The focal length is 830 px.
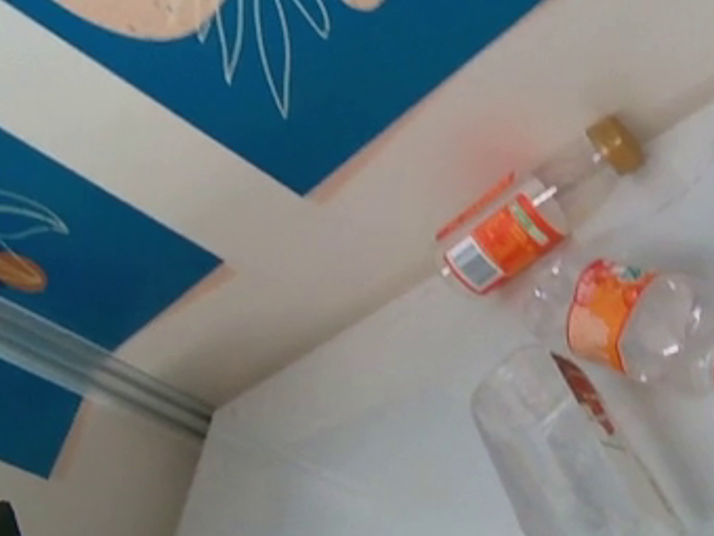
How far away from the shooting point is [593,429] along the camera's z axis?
1.285ft

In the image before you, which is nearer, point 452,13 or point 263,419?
point 452,13

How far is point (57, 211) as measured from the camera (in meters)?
0.747

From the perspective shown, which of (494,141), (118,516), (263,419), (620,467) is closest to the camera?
(620,467)

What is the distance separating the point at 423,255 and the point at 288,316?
17.2cm

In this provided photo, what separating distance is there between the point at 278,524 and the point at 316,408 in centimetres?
10.6

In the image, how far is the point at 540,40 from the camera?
20.38 inches

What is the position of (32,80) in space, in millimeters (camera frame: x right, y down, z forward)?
(-241, -140, 628)

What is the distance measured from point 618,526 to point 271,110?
0.383 m

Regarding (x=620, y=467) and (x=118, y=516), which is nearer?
(x=620, y=467)

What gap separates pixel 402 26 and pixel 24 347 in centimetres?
58.4

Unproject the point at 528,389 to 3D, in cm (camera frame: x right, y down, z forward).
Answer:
(9.1, 6.5, 43.4)

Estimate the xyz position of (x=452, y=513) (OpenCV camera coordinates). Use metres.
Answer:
(0.061, 0.156, 0.525)

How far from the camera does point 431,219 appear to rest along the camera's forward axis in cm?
66.4

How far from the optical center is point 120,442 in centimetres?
93.4

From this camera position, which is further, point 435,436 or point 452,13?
point 435,436

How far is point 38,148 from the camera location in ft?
2.251

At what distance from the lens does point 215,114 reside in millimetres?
620

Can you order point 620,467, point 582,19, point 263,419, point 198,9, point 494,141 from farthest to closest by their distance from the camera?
point 263,419
point 494,141
point 198,9
point 582,19
point 620,467

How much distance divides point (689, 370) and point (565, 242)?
167 millimetres

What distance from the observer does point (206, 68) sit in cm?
58.7

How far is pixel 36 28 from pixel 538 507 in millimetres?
463

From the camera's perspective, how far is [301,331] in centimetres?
82.4
